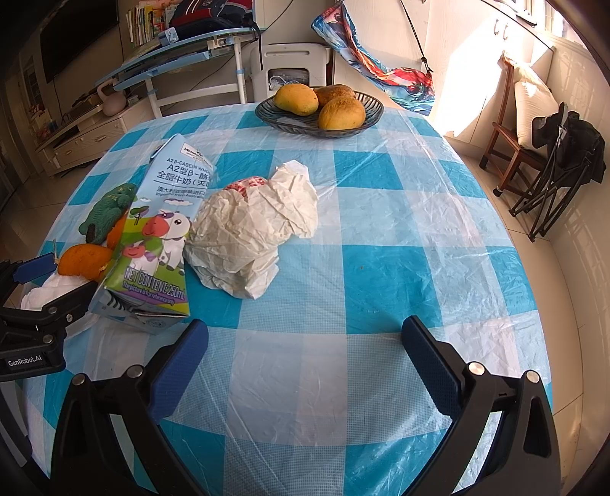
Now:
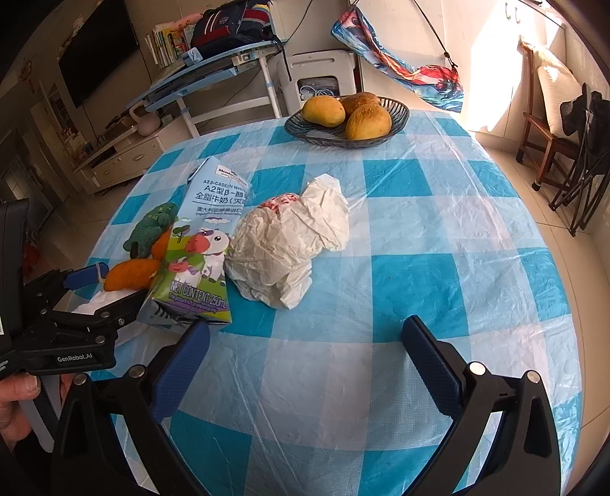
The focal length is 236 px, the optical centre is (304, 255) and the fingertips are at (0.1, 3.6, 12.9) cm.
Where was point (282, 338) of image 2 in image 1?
[250, 329]
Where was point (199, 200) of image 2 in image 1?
[161, 179]
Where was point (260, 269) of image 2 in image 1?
[223, 254]
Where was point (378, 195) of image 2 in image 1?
[348, 185]
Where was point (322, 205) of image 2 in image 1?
[291, 190]
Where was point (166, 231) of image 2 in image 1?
[125, 212]
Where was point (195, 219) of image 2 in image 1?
[155, 200]
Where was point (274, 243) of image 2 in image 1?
[240, 227]
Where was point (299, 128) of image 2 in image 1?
[269, 114]
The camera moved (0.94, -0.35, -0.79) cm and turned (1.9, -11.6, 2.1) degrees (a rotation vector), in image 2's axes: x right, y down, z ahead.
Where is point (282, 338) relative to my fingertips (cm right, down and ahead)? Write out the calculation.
In image 1: (250, 329)
Lens distortion: small
Without the rotation = (250, 329) rotated by (-1.9, 11.6, -2.1) degrees = (301, 337)
Disparity in x = 301 − 282 = 19 px
Pixels from centre = 301 − 304 = -3 px
Depth = (focal length × move right − pixels from centre × move ahead) / disparity = (236 × 0.94 − (-3) × (-0.79)) / 19 = (221.84 − 2.37) / 19 = 219.47 / 19 = 11.6 cm
Right of the camera ≈ -1.2 cm
Down from the camera ≈ 4.3 cm
Offset = (right, down, depth) − fingertips = (-1.2, 4.3, 11.6) − (0.1, 3.6, 12.9) = (-1.3, 0.7, -1.3) cm
Between the fingers? yes
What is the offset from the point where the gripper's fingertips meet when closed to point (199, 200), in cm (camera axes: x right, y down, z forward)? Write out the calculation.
In image 1: (161, 179)
Lens distortion: too large to triangulate
Estimated depth ≈ 14.0 cm
Right of the camera ≈ -6.9 cm
Down from the camera ≈ -3.6 cm
Offset = (right, down, depth) − fingertips = (-6.9, -3.6, 14.0) − (0.1, 3.6, 12.9) = (-7.0, -7.2, 1.1) cm
Between the fingers? no
